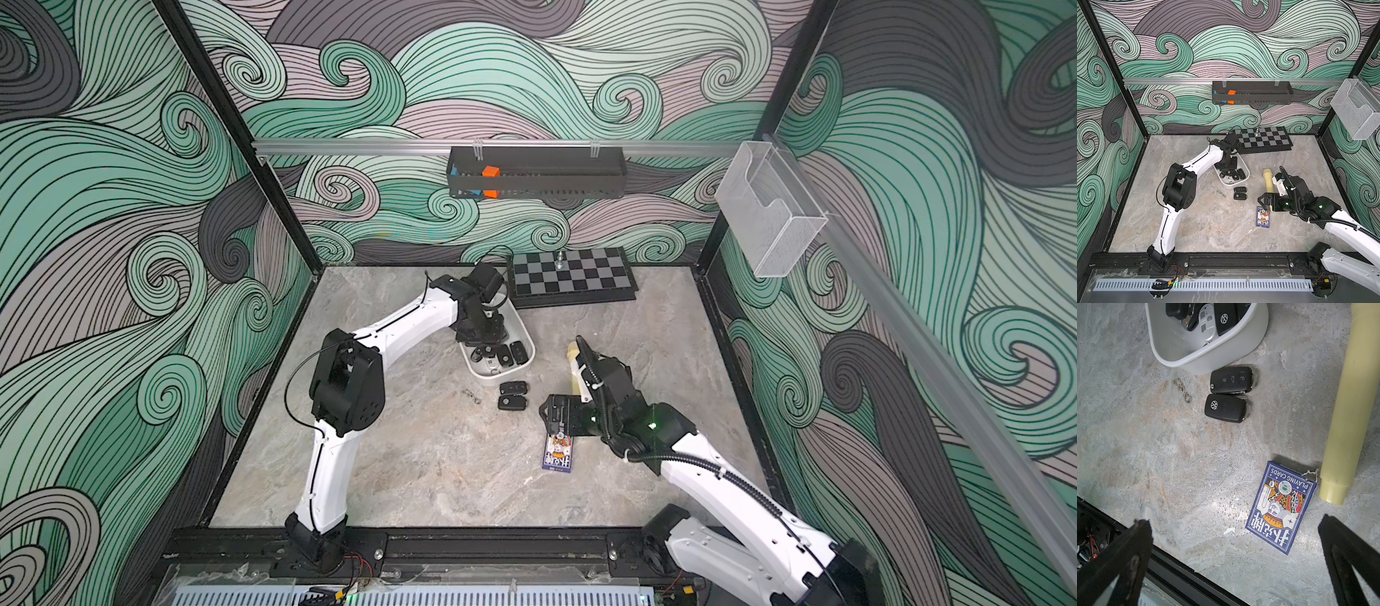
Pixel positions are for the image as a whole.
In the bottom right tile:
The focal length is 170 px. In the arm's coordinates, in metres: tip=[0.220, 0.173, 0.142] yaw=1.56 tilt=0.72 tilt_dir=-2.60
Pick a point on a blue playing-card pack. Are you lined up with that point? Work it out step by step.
Blue playing-card pack: pixel (1279, 507)
Where the gripper would land, going straight down: (1277, 511)
Gap right in the image ≈ 0.003 m
Gap up in the image ≈ 0.004 m
Image right, in the arm's axes = (cos(yaw), sin(yaw)) = (cos(1.56), sin(1.56)) = (0.011, 1.000)
Image up, in the arm's axes = (-sin(yaw), cos(yaw)) = (-1.000, 0.011)
Move = gap right × image right + gap up × image up = 0.003 × (0.011, 1.000) + 0.004 × (-1.000, 0.011) = (-0.004, 0.003) m
New position = tip + move = (0.220, 0.173) + (-0.004, 0.003) = (0.216, 0.176) m
Length of the move = √((-0.004)² + 0.003²) = 0.005 m
Lined up (within 0.02 m)? 0.005 < 0.02, so yes
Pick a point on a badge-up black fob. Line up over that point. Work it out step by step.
Badge-up black fob: pixel (1225, 407)
Where the gripper would land, going straight down: (1277, 511)
Gap right in the image ≈ -0.071 m
Gap up in the image ≈ 0.132 m
Image right, in the arm's axes = (cos(yaw), sin(yaw)) = (cos(1.56), sin(1.56)) = (0.011, 1.000)
Image up, in the arm's axes = (-sin(yaw), cos(yaw)) = (-1.000, 0.011)
Move = gap right × image right + gap up × image up = -0.071 × (0.011, 1.000) + 0.132 × (-1.000, 0.011) = (-0.133, -0.070) m
New position = tip + move = (0.220, 0.173) + (-0.133, -0.070) = (0.087, 0.103) m
Length of the move = √((-0.133)² + (-0.070)²) = 0.150 m
Lined up already (within 0.02 m)? 0.150 ≥ 0.02, so no
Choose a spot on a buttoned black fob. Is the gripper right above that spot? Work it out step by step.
Buttoned black fob: pixel (1231, 380)
Where the gripper would land, going straight down: (1277, 511)
Gap right in the image ≈ -0.060 m
Gap up in the image ≈ 0.167 m
Image right, in the arm's axes = (cos(yaw), sin(yaw)) = (cos(1.56), sin(1.56)) = (0.011, 1.000)
Image up, in the arm's axes = (-sin(yaw), cos(yaw)) = (-1.000, 0.011)
Move = gap right × image right + gap up × image up = -0.060 × (0.011, 1.000) + 0.167 × (-1.000, 0.011) = (-0.168, -0.058) m
New position = tip + move = (0.220, 0.173) + (-0.168, -0.058) = (0.052, 0.115) m
Length of the move = √((-0.168)² + (-0.058)²) = 0.178 m
Lined up (within 0.02 m)? 0.178 ≥ 0.02, so no
